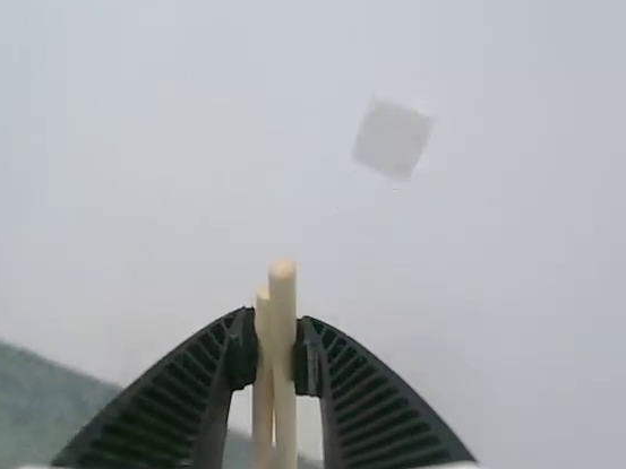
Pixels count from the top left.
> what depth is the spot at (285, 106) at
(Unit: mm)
Roughly 449 millimeters from the viewpoint.
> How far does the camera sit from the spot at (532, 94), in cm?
41.0 centimeters.
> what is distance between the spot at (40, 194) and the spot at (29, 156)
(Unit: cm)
My estimate is 4.0 centimeters.
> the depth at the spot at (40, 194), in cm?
52.5 centimeters or so.
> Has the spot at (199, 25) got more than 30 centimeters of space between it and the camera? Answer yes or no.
Yes
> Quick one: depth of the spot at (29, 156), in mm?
Depth: 511 millimeters.
